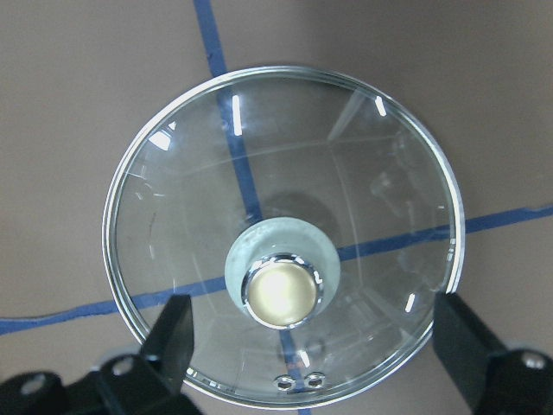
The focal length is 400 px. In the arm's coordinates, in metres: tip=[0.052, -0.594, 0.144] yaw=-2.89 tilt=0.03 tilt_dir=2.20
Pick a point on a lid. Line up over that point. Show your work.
Lid: at (282, 196)
Going straight down, the gripper lands at: (306, 253)
Error right in the picture ≈ -0.013 m
Error up in the picture ≈ 0.019 m
Picture right, in the arm's axes = (cos(yaw), sin(yaw)) = (cos(-2.89), sin(-2.89)) = (-0.969, -0.249)
Picture up, in the arm's axes = (-sin(yaw), cos(yaw)) = (0.249, -0.969)
Move = error right × picture right + error up × picture up = -0.013 × (-0.969, -0.249) + 0.019 × (0.249, -0.969) = (0.017, -0.015) m
New position = tip + move = (0.052, -0.594) + (0.017, -0.015) = (0.069, -0.609) m
Distance to move = √(0.017² + (-0.015)²) = 0.023 m
Lined up to begin with (within 0.02 m)? 0.023 ≥ 0.02, so no
